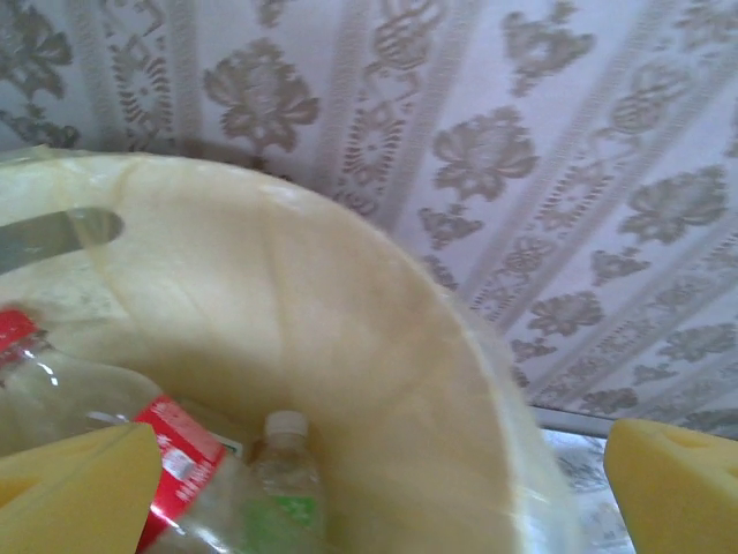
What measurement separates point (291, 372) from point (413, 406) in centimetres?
12.8

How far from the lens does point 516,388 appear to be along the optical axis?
18.0 centimetres

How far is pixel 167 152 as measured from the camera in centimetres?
30.1

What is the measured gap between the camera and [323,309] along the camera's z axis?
0.265 meters

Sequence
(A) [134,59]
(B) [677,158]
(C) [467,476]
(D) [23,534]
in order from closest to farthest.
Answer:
(D) [23,534], (C) [467,476], (A) [134,59], (B) [677,158]

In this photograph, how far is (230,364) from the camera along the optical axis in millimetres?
331

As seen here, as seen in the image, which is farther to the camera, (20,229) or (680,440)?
(20,229)

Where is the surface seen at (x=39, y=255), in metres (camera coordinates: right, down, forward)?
(-0.162, -0.011, 0.216)

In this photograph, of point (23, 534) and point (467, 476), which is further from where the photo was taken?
point (467, 476)

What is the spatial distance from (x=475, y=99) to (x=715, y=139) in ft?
0.479

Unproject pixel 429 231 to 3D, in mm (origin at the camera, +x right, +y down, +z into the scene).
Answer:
(43, -35, 340)

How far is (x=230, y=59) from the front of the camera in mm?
248

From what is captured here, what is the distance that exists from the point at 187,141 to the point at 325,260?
0.137m

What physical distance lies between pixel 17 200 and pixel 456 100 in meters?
0.222

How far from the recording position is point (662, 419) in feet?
1.828

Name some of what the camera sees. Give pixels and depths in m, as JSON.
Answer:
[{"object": "red-labelled bottle", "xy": [174, 463], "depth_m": 0.206}, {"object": "green-labelled bottle", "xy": [283, 473], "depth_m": 0.318}]

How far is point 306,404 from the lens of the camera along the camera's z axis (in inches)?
13.60

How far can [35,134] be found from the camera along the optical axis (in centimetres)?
29.6
